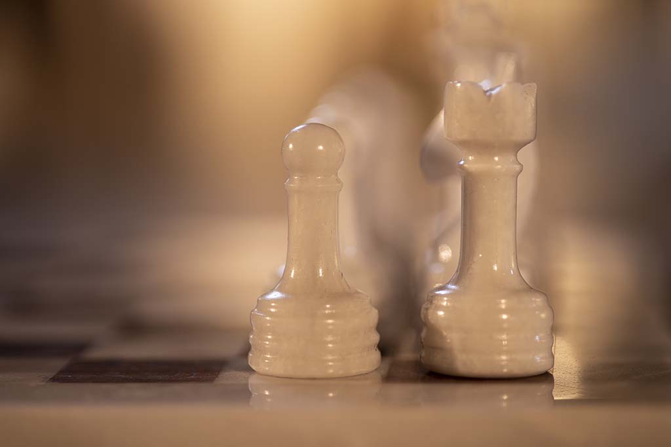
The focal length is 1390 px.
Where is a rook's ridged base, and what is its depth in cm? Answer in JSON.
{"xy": [487, 333], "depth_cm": 26.3}
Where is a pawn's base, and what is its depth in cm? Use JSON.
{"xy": [314, 336], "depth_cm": 26.3}
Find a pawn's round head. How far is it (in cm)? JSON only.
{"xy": [313, 150], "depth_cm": 26.4}
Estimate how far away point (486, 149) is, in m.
0.267
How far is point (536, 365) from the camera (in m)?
0.266
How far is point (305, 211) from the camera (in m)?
0.271
